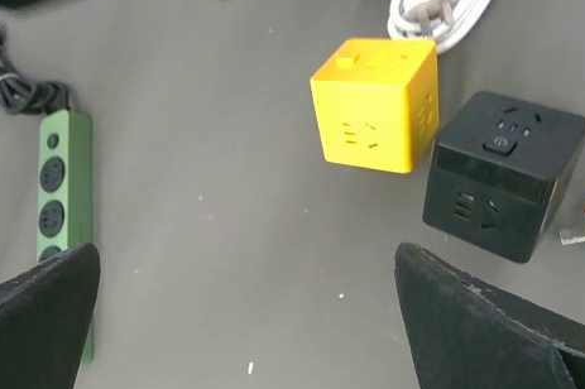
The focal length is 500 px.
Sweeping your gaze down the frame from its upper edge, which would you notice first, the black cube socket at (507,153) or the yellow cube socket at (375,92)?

the yellow cube socket

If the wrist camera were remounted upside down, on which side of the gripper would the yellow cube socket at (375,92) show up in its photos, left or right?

left

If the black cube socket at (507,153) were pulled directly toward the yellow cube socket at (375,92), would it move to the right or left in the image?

left

